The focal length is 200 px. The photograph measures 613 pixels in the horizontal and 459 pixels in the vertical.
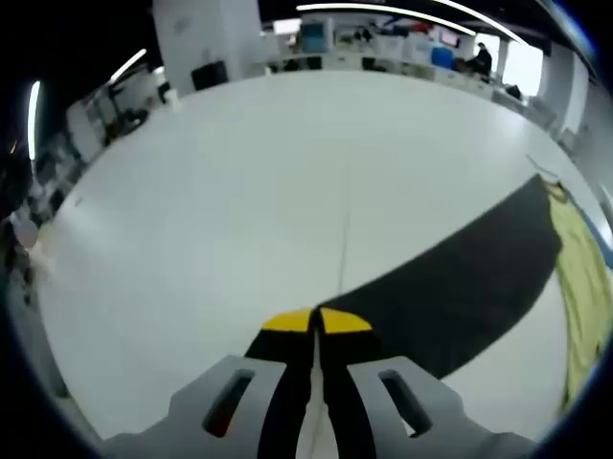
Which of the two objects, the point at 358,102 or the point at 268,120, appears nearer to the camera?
the point at 268,120

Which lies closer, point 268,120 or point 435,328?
point 435,328

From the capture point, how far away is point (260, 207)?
0.613ft

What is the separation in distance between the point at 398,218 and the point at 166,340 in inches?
8.70

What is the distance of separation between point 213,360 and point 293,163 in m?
0.210

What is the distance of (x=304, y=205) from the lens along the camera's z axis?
7.24 inches

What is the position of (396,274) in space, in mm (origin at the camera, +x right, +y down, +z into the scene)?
(58, 36, 132)

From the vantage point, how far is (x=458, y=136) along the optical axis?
0.877ft

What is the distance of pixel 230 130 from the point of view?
1.033 feet

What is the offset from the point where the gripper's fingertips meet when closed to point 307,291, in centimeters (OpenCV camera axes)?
(-0.1, -0.4, 1.0)

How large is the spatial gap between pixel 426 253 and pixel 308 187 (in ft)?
0.406

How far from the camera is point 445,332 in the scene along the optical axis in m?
0.100

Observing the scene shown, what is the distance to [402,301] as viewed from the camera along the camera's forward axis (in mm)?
118

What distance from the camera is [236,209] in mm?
188

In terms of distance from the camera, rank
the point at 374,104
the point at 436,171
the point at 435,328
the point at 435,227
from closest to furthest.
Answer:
the point at 435,328, the point at 435,227, the point at 436,171, the point at 374,104

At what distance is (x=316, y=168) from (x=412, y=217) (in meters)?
0.113

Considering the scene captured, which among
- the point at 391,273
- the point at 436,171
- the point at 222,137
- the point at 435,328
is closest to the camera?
the point at 435,328

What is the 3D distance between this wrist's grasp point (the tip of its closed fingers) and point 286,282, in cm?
2.4

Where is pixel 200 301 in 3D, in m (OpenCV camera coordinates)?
(-0.087, 0.060, 0.131)

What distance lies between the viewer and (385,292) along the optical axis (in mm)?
125

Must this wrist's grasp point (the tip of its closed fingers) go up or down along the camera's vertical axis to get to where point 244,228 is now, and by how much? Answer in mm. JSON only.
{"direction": "up", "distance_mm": 47}

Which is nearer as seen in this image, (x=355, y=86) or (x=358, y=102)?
(x=358, y=102)

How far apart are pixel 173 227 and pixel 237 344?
14.3 centimetres

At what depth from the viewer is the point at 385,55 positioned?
1409 mm

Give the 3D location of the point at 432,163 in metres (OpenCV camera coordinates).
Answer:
(0.148, -0.076, 0.216)

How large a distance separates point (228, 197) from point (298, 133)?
145 millimetres

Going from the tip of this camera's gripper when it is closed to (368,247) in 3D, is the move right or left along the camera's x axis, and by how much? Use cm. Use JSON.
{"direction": "right", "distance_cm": 4.4}
